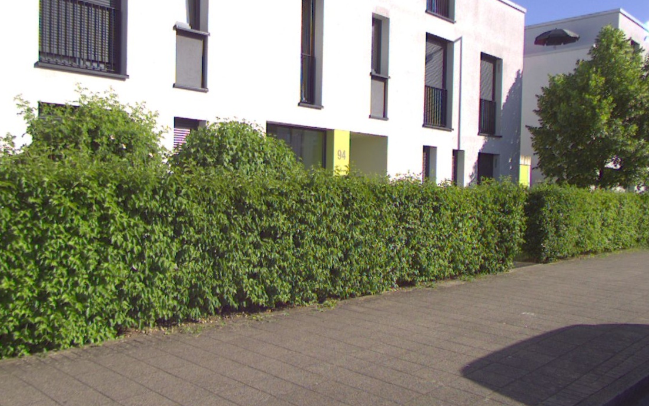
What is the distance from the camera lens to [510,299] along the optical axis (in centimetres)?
791

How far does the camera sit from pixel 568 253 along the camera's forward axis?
46.6 ft

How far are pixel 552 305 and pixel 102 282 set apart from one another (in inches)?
216

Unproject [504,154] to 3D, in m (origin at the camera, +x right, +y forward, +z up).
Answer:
(5.45, 19.10, 1.43)

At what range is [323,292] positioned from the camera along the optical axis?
25.6ft

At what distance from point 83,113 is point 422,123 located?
428 inches

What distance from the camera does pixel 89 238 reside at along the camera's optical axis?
15.7 ft

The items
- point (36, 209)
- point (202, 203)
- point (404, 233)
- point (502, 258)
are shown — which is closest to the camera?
point (36, 209)

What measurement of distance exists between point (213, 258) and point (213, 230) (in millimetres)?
274

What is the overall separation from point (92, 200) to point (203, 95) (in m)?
5.75

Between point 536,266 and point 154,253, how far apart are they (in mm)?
8038

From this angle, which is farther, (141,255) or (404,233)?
(404,233)

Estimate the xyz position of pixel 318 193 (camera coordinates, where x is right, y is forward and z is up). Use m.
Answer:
(-0.09, 6.87, 0.10)

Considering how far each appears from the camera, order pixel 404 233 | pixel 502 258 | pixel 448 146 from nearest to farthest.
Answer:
pixel 404 233 → pixel 502 258 → pixel 448 146

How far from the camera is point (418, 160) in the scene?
50.6ft

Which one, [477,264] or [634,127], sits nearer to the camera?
[477,264]

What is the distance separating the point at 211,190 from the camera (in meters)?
5.76

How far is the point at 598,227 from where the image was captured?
14424 millimetres

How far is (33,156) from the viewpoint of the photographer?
185 inches

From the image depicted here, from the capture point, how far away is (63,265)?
15.1 feet

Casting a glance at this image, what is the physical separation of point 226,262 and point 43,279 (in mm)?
1950

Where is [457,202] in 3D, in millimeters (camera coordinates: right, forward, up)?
(1996, 9405, 6)

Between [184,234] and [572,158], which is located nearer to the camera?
[184,234]
